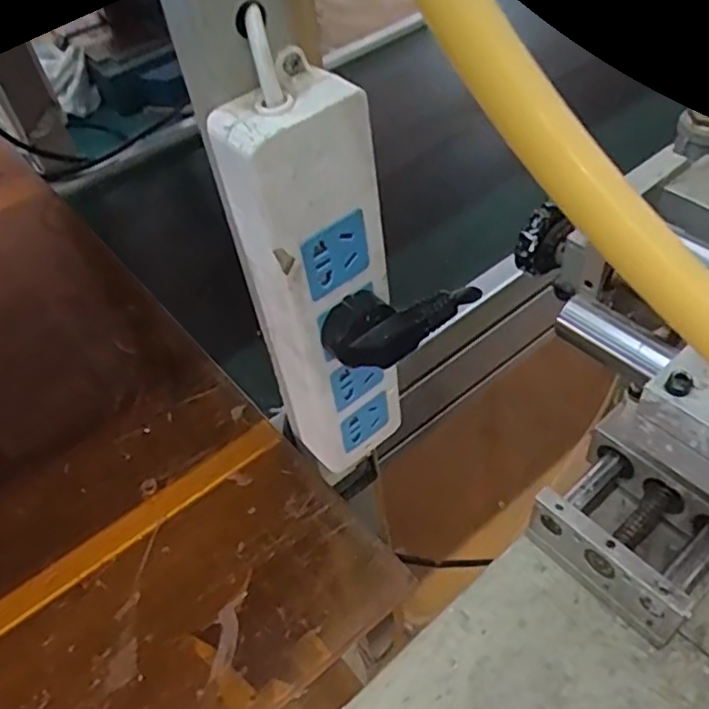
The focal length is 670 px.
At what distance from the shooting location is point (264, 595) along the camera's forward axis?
382mm

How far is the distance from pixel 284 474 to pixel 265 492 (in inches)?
0.65

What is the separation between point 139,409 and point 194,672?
7.89 inches

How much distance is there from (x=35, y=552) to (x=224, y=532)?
0.399ft

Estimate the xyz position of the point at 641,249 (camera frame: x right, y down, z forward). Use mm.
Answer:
(74, -27, 171)

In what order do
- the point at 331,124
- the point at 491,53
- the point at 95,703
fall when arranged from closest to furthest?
the point at 491,53
the point at 331,124
the point at 95,703

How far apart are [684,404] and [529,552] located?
201mm

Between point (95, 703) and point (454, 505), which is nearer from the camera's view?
point (95, 703)

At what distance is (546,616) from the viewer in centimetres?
41.2

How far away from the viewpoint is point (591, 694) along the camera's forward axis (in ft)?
1.258

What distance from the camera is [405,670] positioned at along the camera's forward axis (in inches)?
15.64

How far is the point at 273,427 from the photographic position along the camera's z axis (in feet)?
1.507

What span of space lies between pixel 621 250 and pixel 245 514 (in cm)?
30.3

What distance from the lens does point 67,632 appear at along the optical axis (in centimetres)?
37.8

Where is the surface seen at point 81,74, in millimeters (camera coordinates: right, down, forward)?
(-329, -337, 802)

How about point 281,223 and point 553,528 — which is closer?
point 281,223

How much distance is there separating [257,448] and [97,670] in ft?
0.517

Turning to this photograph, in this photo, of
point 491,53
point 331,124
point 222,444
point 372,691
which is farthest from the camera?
point 222,444

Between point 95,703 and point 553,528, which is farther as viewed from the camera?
point 553,528

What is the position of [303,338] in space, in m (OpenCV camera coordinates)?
(-0.023, -0.007, 0.302)

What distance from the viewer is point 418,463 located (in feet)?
4.778

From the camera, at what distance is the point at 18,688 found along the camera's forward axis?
0.361 meters

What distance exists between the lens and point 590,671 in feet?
1.282
